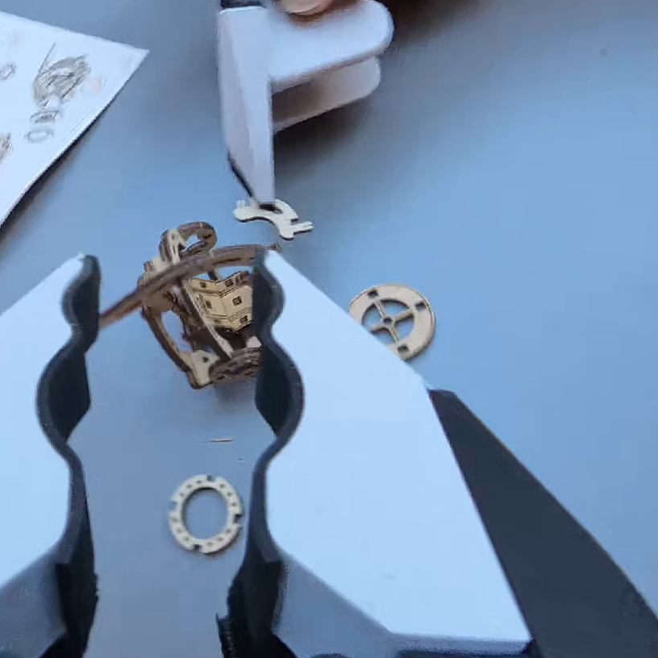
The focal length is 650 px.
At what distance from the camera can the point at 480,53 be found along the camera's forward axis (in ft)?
0.91

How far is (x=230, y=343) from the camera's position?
0.716ft

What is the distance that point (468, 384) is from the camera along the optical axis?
22.4 cm

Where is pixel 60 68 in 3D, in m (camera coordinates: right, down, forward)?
(-0.147, -0.142, 0.325)

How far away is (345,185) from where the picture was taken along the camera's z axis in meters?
0.26

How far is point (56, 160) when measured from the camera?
0.30 m

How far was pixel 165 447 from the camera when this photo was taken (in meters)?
0.23

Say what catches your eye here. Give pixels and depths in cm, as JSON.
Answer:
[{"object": "half-built wooden model", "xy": [201, 315], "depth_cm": 20.9}]

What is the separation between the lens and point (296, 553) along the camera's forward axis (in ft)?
0.24

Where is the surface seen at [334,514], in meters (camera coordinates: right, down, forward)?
(-0.001, 0.021, 0.078)

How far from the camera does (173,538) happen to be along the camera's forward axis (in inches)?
8.55
